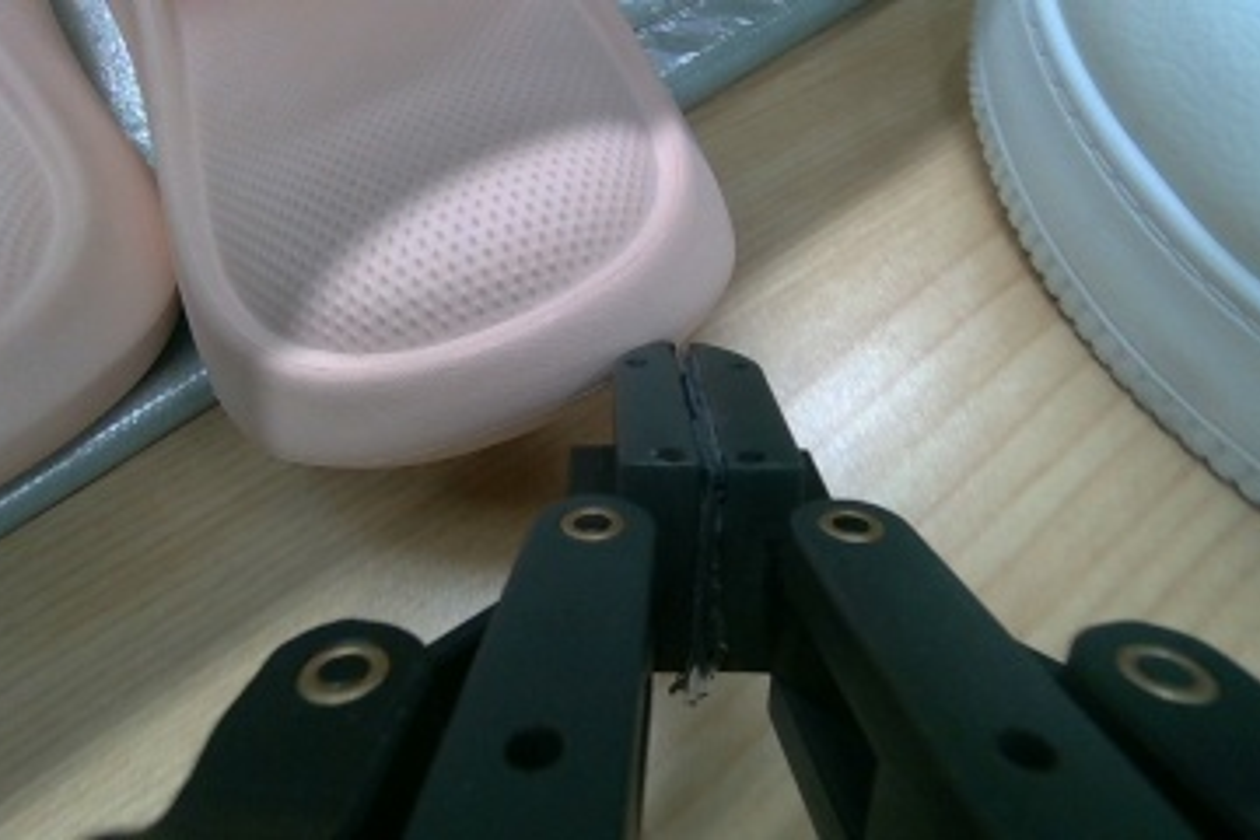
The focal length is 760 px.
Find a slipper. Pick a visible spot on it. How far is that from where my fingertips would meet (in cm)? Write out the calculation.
Where the fingertips would meet: pixel (697, 433), depth ≈ 11.2 cm
Slipper: pixel (446, 218), depth ≈ 10.4 cm
Ahead = object depth − fingertip depth = 10.4 − 11.2 = -0.8 cm
Right of the fingertips ≈ -3.5 cm
Down from the fingertips ≈ -2.9 cm
Total distance = √(ahead² + right² + down²) = √((-0.8)² + (-3.5)² + (-2.9)²) = 4.6 cm
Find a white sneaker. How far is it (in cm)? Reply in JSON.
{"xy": [1174, 113], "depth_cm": 11.6}
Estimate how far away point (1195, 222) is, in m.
0.116
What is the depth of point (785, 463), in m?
0.077
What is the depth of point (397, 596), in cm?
12.4
